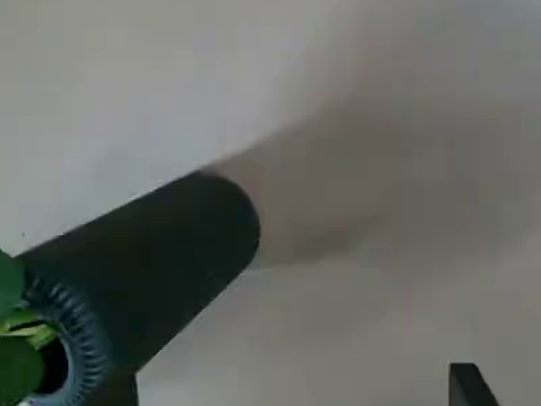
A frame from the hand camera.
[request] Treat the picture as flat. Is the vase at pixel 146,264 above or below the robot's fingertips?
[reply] Above.
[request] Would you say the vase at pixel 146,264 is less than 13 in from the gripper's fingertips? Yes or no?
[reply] Yes.
